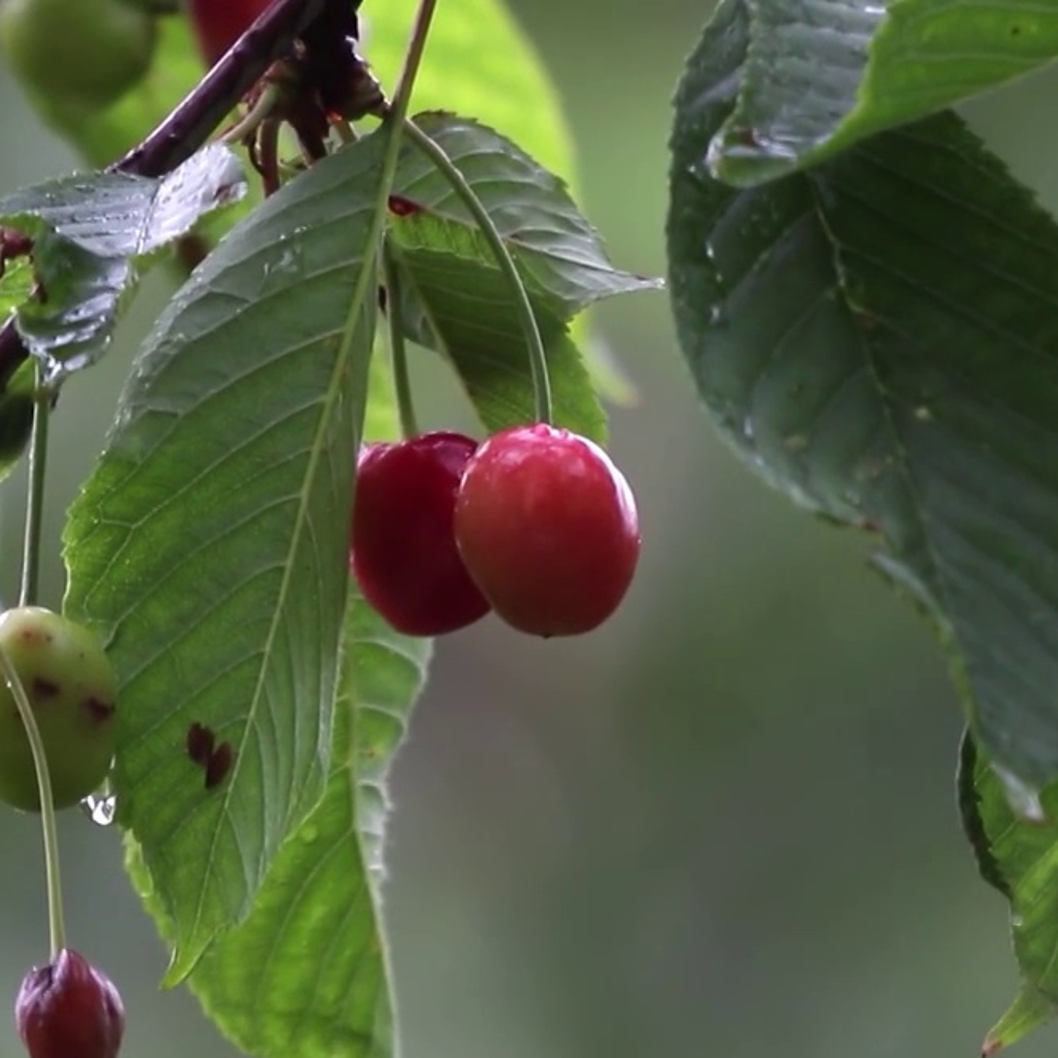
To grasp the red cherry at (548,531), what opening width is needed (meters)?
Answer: I'd say 0.018 meters.
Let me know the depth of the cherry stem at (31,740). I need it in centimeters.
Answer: The depth is 33.4 centimeters.
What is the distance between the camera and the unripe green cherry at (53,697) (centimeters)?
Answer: About 33.2 centimeters from the camera.
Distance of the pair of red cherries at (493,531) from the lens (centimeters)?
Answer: I'd estimate 33.6 centimeters.
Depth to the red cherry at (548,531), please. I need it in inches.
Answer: I'd estimate 13.1 inches.
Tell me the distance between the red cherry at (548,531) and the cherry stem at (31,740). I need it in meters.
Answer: That's roughly 0.053 meters.
